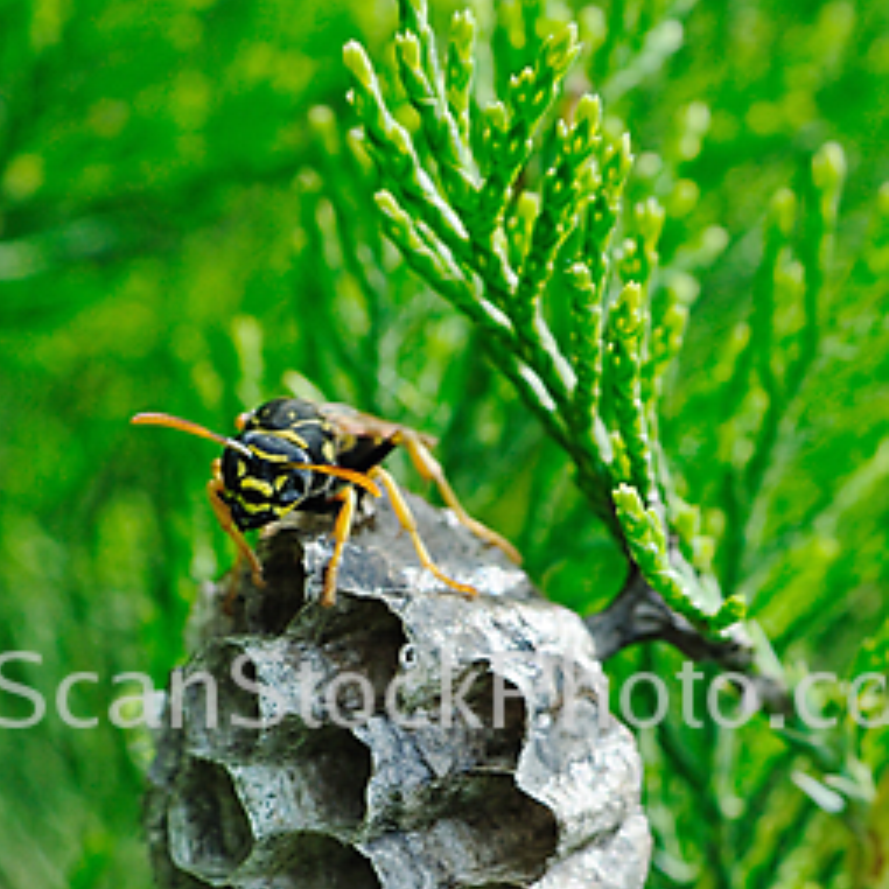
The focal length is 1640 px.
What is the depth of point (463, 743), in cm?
8.4
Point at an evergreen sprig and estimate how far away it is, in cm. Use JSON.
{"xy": [565, 236], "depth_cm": 8.2}
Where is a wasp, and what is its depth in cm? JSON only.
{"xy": [320, 477], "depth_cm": 9.0}
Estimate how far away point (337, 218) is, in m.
0.108
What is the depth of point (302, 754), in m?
0.087
